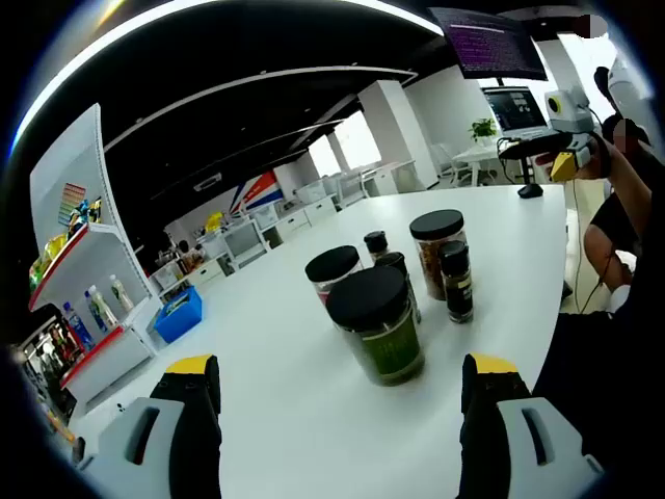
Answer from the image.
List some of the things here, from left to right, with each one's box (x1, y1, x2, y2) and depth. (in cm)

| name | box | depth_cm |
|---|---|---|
| blue plastic bin | [155, 287, 203, 343] | 61.6 |
| white cabinet | [187, 260, 223, 286] | 209.4 |
| white cabinet | [275, 210, 311, 241] | 254.6 |
| jar with black lid | [304, 245, 363, 305] | 31.0 |
| white cabinet | [304, 196, 337, 226] | 272.0 |
| jar with black lid | [326, 266, 424, 385] | 18.5 |
| jar with black lid | [364, 231, 389, 262] | 37.7 |
| white cabinet | [373, 170, 398, 195] | 316.8 |
| jar with black lid | [375, 252, 422, 323] | 27.3 |
| jar with black lid | [409, 210, 467, 300] | 27.7 |
| jar with black lid | [440, 241, 473, 322] | 22.9 |
| green potted plant | [469, 119, 497, 145] | 196.8 |

